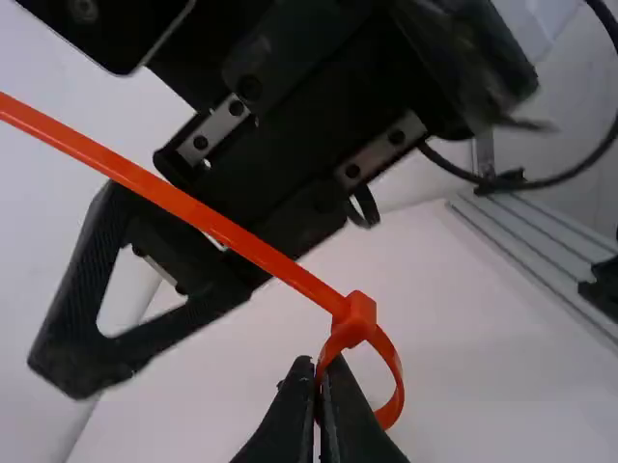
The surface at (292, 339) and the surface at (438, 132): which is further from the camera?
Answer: Between the surface at (292, 339) and the surface at (438, 132), the one lying at greater depth is the surface at (292, 339).
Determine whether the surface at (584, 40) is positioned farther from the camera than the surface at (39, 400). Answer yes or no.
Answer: yes
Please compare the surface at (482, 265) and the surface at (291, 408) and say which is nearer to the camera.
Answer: From the camera's viewpoint, the closer of the surface at (482, 265) and the surface at (291, 408) is the surface at (291, 408).
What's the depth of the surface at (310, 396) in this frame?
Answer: The camera's distance to the surface at (310, 396) comes out to 7.0 centimetres.
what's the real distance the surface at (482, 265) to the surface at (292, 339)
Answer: The 3D distance between the surface at (482, 265) and the surface at (292, 339) comes to 33.2 centimetres.
